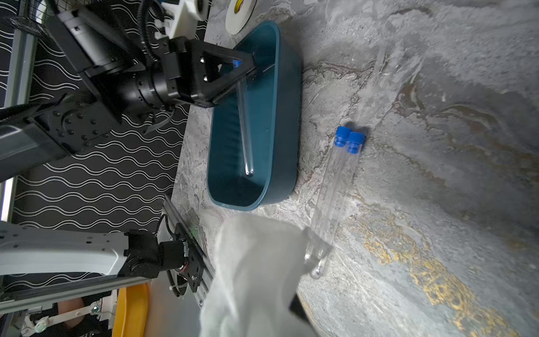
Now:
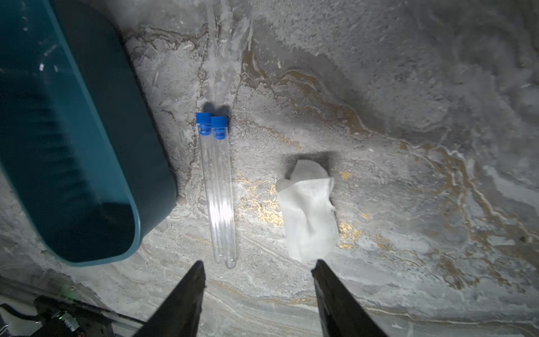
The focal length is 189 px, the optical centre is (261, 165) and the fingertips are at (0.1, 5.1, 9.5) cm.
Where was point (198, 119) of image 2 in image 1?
[337, 132]
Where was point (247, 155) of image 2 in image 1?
[372, 176]
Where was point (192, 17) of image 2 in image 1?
[363, 55]
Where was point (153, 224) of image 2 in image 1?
[265, 204]
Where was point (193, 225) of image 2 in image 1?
[294, 221]
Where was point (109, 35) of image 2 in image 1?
[297, 66]
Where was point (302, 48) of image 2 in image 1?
[482, 84]
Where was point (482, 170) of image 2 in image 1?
out of view
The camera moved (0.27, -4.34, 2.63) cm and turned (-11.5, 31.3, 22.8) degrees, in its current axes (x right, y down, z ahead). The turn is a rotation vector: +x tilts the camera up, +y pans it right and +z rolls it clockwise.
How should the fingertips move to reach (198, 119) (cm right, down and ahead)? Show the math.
Same point in image 1: (337, 132)
Lens distortion: small
With the camera's turn undone = (337, 132) rotated by (11.5, -31.3, -22.8) degrees = (206, 86)
Shift in y = 86 - 119 = -33 px
Pixels from centre = 86 - 165 = -79 px
Depth = (focal length * move down - pixels from centre * move ahead) / shift = (189 * (-4.34) - (-79) * 2.63) / (-33) = (-820.26 - (-207.77)) / (-33) = -612.49 / (-33) = 18.6 cm
Right of the camera ≈ -6.2 cm
Down from the camera ≈ -4.2 cm
Offset = (right, down, depth) - fingertips = (-6.2, -4.2, 18.6) - (0.1, 5.1, 9.5) = (-6.3, -9.3, 9.1) cm
Between the fingers? no
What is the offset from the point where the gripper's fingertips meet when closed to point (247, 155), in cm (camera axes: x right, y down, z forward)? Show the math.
Same point in image 1: (372, 176)
Lens distortion: small
With the camera's turn undone = (372, 176) rotated by (11.5, -31.3, -22.8) degrees = (250, 119)
Shift in y = 119 - 155 = -36 px
Pixels from centre = 119 - 165 = -46 px
Depth = (focal length * move down - pixels from centre * move ahead) / shift = (189 * (-4.34) - (-46) * 2.63) / (-36) = (-820.26 - (-120.98)) / (-36) = -699.28 / (-36) = 19.4 cm
Right of the camera = (x - centre x) * depth / focal length = (247 - 261) * 19.4 / 189 = -1.4 cm
Down from the camera = (y - centre y) * depth / focal length = (155 - 165) * 19.4 / 189 = -1.0 cm
Offset = (right, down, depth) - fingertips = (-1.4, -1.0, 19.4) - (0.1, 5.1, 9.5) = (-1.5, -6.1, 9.9) cm
Between the fingers? no
